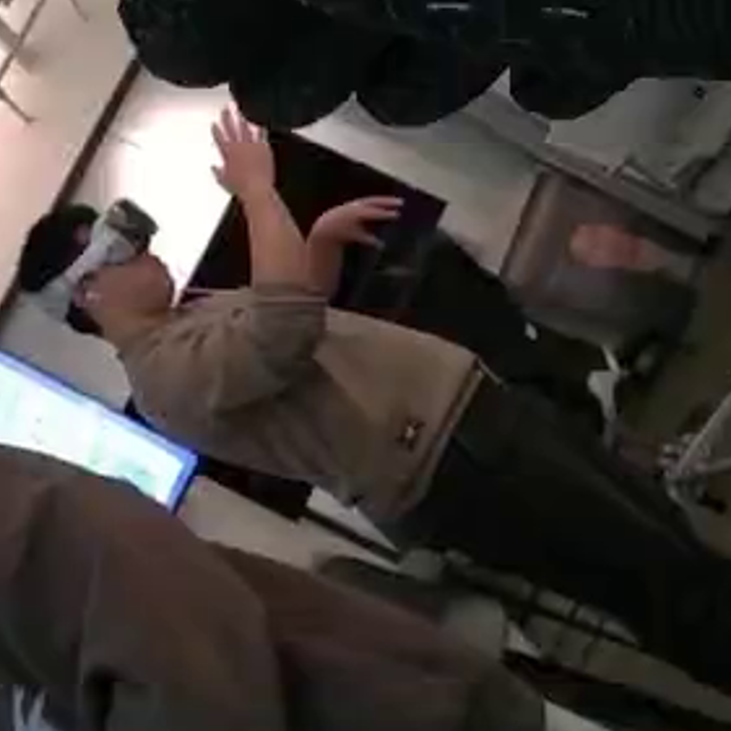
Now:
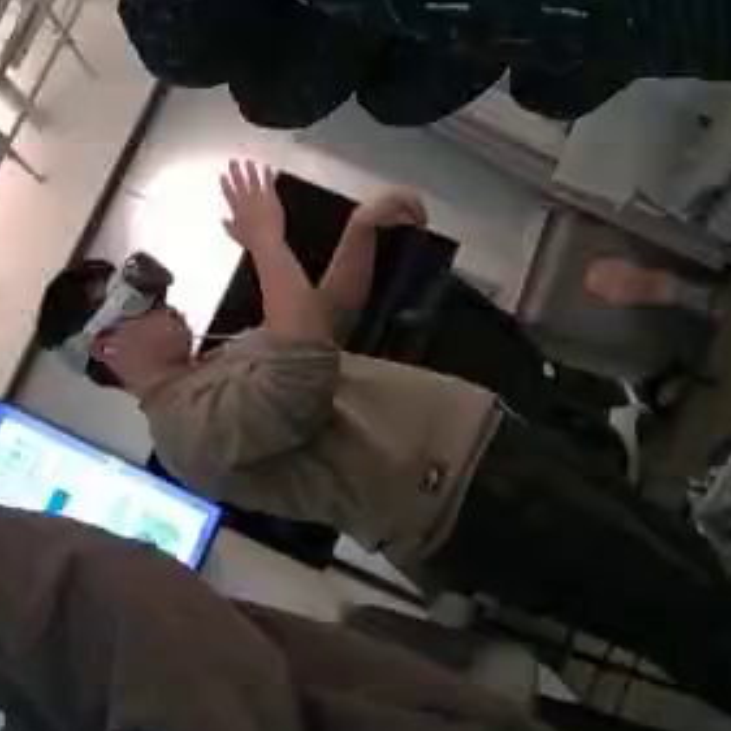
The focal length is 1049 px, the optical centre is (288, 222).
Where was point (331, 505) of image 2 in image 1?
[308, 456]
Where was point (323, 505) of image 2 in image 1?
[301, 456]
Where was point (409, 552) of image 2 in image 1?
[384, 507]
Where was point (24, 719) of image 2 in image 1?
out of view
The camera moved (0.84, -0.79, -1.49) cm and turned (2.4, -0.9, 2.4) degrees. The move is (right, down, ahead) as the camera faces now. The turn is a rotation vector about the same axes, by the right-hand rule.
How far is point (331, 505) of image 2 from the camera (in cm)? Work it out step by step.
Match in image 1: (308, 456)
Lens distortion: small
Without the rotation = (308, 456) rotated by (-2.4, 0.9, -2.4) degrees = (336, 501)
Parallax in x = 336 − 331 = 5 px, too small to triangulate
Estimated depth ≈ 134.2 cm
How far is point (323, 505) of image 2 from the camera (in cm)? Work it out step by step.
Match in image 1: (301, 456)
Lens distortion: small
Without the rotation = (301, 456) rotated by (-2.4, 0.9, -2.4) degrees = (329, 502)
Parallax in x = 329 − 323 = 6 px, too small to triangulate
Estimated depth ≈ 134.9 cm
